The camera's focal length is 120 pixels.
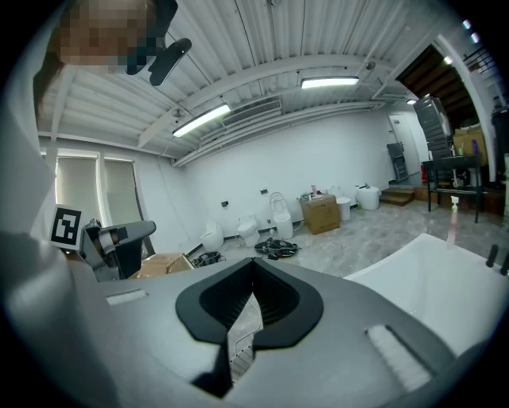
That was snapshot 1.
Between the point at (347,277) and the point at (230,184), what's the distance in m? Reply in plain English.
roughly 2.99 meters

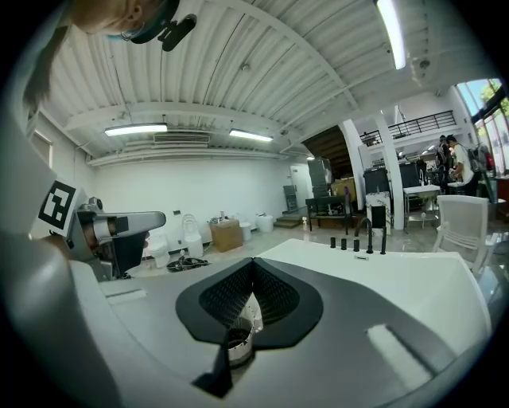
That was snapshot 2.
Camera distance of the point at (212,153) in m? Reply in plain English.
The point at (212,153) sits about 2.99 meters away.

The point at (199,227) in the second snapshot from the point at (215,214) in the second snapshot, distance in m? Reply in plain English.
That's roughly 0.58 meters.

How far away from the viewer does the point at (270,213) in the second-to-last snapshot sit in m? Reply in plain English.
Roughly 3.01 meters.

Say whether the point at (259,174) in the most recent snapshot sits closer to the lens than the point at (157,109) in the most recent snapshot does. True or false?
false

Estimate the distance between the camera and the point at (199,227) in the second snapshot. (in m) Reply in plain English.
3.01 meters, roughly.

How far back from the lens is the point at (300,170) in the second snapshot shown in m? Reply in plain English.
About 5.66 meters from the camera.

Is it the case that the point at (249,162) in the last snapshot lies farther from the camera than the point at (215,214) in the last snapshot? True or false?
true

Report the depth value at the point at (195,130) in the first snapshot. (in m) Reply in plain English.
Around 2.38 meters.

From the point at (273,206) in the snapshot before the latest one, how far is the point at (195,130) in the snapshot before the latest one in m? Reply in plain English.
That's roughly 2.54 meters.

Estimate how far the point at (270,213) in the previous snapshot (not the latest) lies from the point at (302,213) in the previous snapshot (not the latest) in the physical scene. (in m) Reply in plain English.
It's about 0.79 meters.

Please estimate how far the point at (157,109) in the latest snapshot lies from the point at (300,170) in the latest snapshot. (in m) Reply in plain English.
approx 5.77 meters

